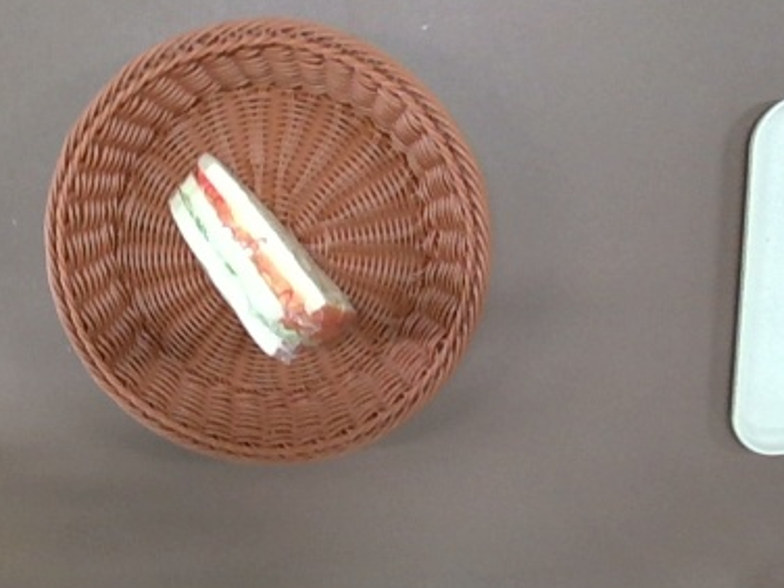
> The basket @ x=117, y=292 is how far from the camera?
around 574 mm
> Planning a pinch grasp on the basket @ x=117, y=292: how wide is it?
around 292 mm
